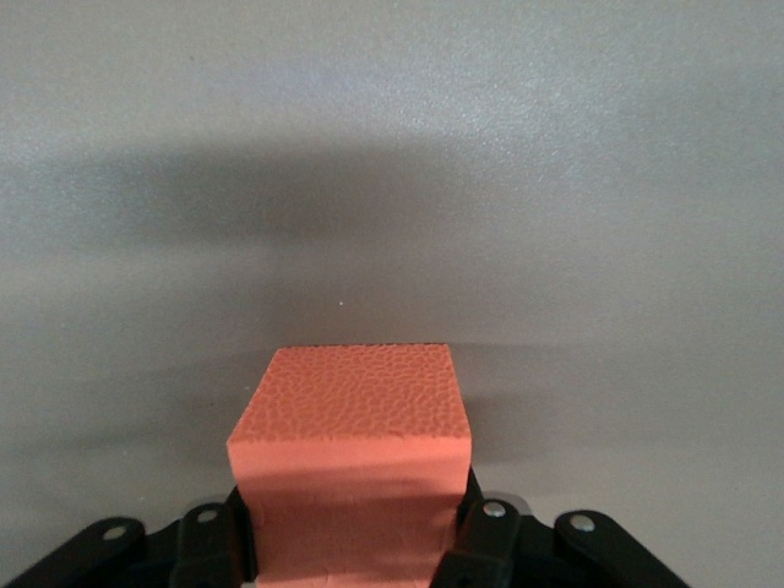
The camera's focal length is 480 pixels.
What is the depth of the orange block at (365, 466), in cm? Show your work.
True size ≈ 5.8 cm
Opposite edges: (232, 466), (468, 466)
Apparent size = 468 - 232 = 236 px
Depth = focal length * true size / apparent size = 480 * 5.8 / 236 = 11.8 cm
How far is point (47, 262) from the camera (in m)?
0.152
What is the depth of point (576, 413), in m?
0.168
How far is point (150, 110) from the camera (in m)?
0.139
